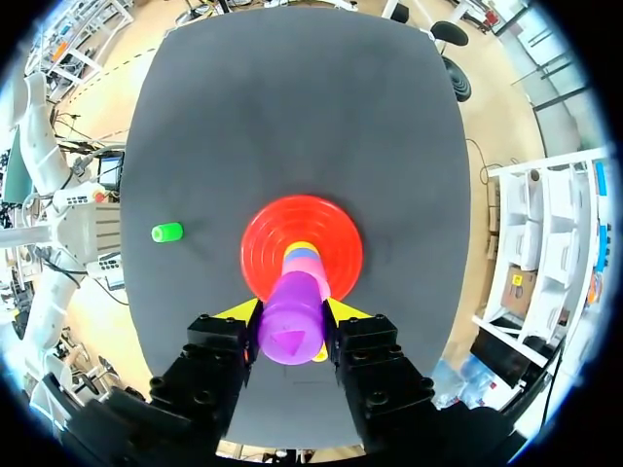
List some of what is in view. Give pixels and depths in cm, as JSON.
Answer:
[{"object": "purple cylinder", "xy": [290, 321], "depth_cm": 8.8}]

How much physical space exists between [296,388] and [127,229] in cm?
44.8

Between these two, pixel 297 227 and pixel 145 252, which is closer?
pixel 297 227

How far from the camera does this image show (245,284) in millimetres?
295

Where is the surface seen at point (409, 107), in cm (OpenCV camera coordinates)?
(18.8, -20.7, 27.4)

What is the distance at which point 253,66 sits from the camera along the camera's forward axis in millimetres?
275

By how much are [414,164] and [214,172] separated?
1.021ft

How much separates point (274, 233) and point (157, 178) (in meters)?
0.234

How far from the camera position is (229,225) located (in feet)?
0.955

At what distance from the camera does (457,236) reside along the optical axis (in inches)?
11.22

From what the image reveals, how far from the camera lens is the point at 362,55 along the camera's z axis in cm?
26.9

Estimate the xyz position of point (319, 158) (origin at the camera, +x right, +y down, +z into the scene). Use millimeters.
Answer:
(28, -100, 284)

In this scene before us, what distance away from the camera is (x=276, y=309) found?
0.303 feet

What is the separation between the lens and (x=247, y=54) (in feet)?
0.893

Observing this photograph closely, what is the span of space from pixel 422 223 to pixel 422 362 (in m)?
0.294

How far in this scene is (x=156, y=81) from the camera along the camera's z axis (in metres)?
0.274

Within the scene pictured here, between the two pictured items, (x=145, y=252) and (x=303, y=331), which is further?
(x=145, y=252)
